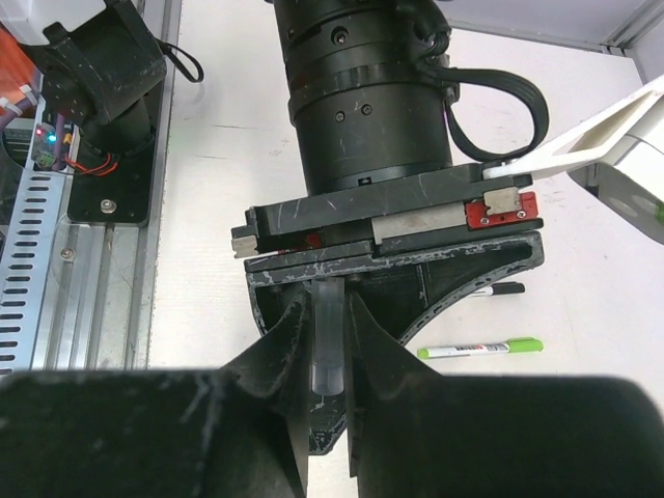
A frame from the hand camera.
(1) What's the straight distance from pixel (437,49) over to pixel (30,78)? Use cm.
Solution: Roughly 44.4 centimeters in a straight line.
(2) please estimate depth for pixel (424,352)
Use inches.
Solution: About 15.7 inches from the camera.
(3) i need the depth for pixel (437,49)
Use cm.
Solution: Its depth is about 14.2 centimeters.
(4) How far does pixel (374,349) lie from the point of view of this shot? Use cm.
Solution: Estimated at 9.1 centimeters.
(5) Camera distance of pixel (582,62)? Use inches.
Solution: 24.6 inches, roughly.
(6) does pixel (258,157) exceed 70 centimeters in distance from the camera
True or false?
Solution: false
